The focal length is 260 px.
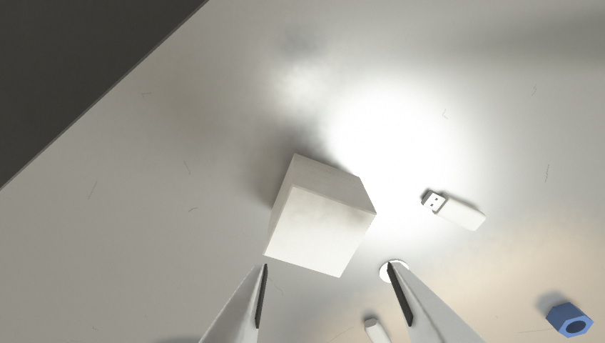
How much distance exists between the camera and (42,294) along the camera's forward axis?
234 mm

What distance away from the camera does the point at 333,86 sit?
0.537ft

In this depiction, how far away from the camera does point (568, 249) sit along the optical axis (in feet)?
0.704

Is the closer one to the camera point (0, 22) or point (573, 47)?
point (573, 47)

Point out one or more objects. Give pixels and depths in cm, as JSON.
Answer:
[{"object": "block", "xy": [318, 217], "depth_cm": 14.3}, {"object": "plug", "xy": [454, 210], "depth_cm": 18.9}, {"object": "USB stick", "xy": [376, 331], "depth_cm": 23.9}, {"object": "nut", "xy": [566, 317], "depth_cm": 23.0}]

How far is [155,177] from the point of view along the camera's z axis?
0.188 meters

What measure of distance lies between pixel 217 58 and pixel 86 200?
147mm

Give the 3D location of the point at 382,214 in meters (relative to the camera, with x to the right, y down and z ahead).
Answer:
(0.062, 0.033, 0.201)

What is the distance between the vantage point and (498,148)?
0.590 feet

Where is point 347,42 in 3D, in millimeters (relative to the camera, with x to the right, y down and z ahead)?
(26, -76, 154)

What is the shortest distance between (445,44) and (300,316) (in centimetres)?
24.5

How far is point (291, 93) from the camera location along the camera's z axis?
6.51 inches

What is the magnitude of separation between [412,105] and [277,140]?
0.091 metres

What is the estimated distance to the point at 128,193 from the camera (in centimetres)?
19.3

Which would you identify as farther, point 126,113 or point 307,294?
point 307,294

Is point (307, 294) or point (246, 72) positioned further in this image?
point (307, 294)

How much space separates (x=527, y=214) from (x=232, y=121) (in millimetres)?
230

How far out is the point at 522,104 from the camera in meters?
0.168
